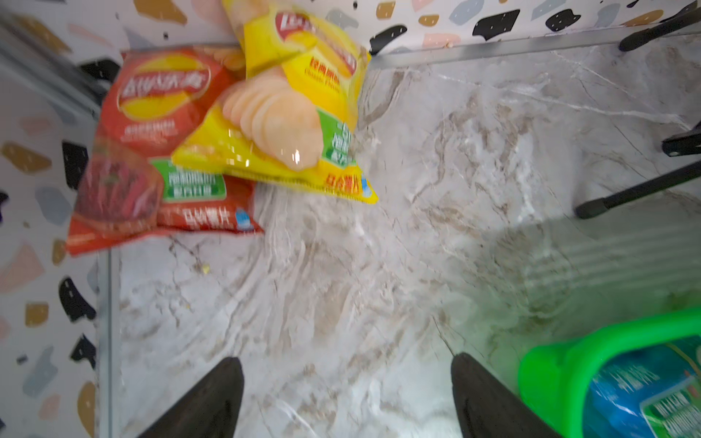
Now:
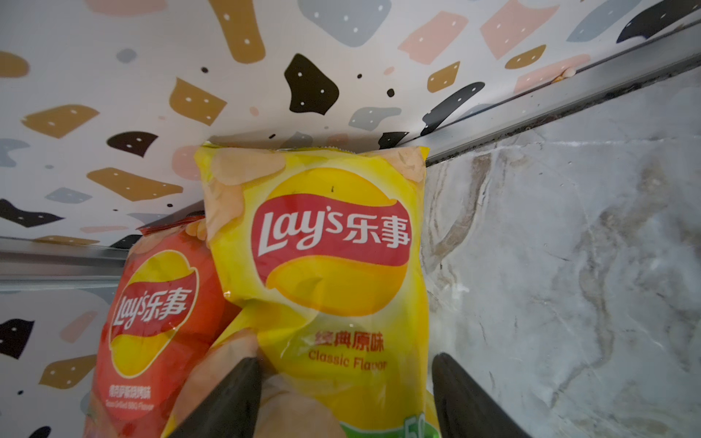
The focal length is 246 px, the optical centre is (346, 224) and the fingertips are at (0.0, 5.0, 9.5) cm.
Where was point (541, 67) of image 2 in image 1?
[436, 33]
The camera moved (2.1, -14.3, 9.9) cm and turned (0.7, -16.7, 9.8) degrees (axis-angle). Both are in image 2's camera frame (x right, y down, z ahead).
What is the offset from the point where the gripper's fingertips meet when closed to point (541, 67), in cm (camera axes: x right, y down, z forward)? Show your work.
In image 1: (436, 33)
Lens distortion: small, but non-square pixels can throw off triangulation
Depth by eye ≈ 17.1 cm
Right of the camera ≈ 13.6 cm
Down from the camera ≈ -10.3 cm
Offset = (right, down, depth) − fingertips = (13.6, -10.3, 17.1) − (0.0, 5.0, 9.5) = (13.6, -15.3, 7.6) cm
Between the fingers? no
